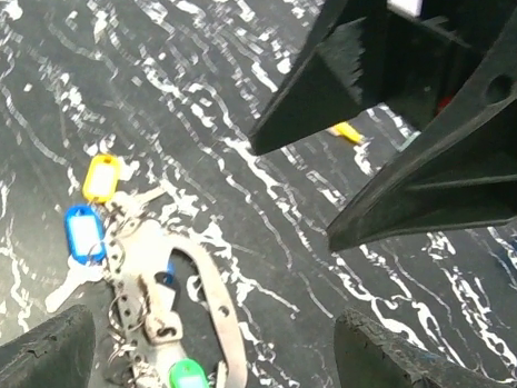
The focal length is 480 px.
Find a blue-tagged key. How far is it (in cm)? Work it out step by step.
Position in the image: (82, 221)
Opposite edges: (67, 236), (104, 231)
Apparent size = √((104 − 67)² + (236 − 231)²) = 37 px
Actual size ≈ 2.5 cm
Distance = focal length × actual size ÷ apparent size = 480 × 2.5 ÷ 37 = 32.4 cm
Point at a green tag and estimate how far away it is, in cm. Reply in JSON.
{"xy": [188, 376], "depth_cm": 29.1}
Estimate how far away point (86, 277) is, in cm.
30.6
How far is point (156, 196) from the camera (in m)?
0.37
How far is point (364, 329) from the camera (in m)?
0.12
